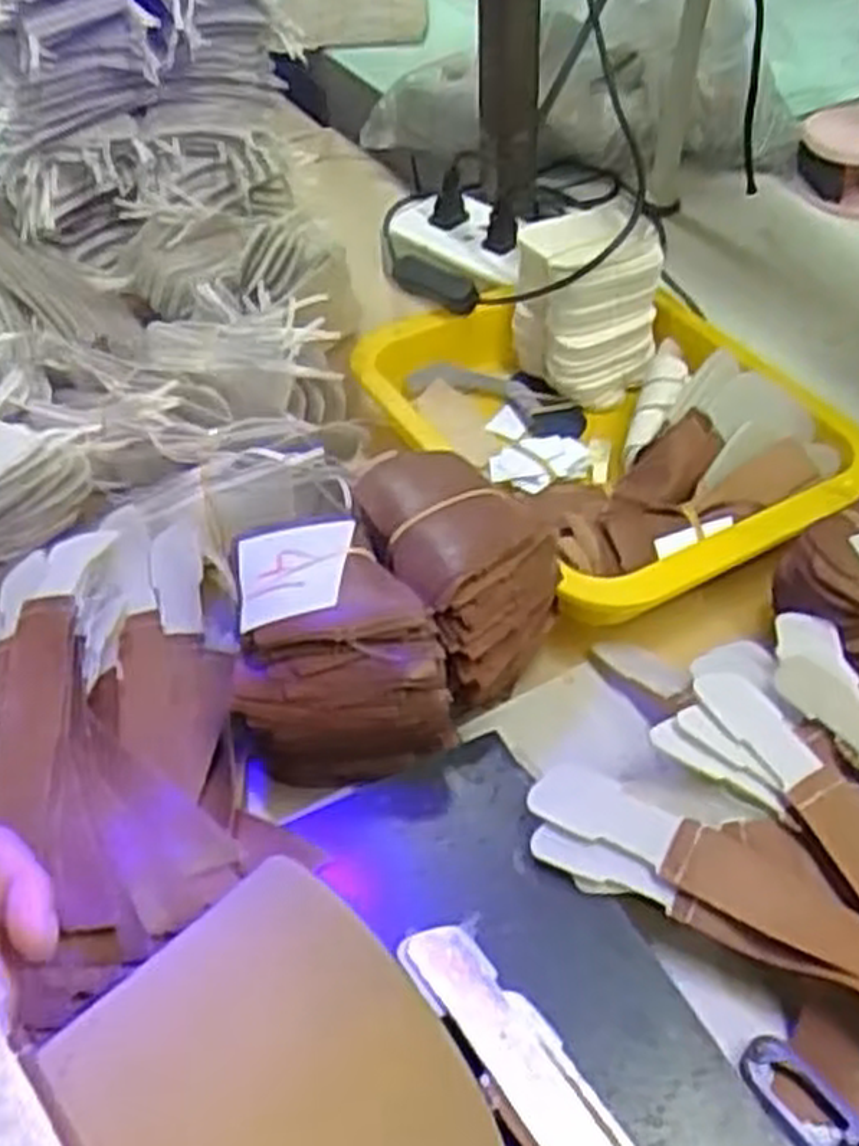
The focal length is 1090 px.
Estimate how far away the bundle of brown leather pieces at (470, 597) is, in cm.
48.5
